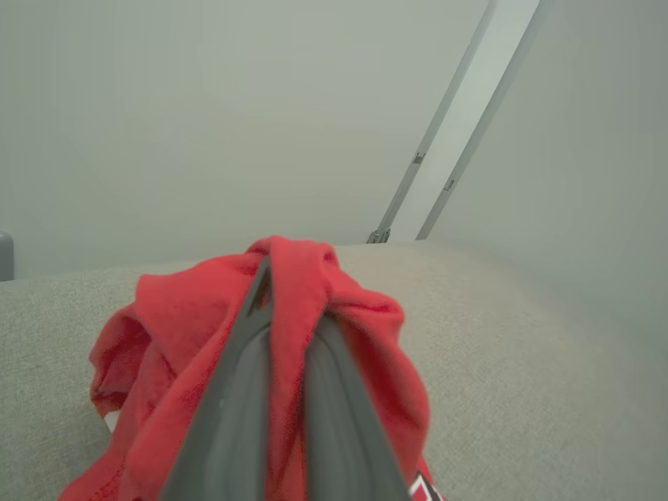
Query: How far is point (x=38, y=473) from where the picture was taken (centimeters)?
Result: 13.7 centimetres, roughly.
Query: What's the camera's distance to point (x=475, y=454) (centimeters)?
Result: 24.1 centimetres or so.
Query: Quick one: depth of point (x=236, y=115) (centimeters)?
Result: Estimated at 58.9 centimetres.
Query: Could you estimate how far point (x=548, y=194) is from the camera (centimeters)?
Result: About 86.7 centimetres.
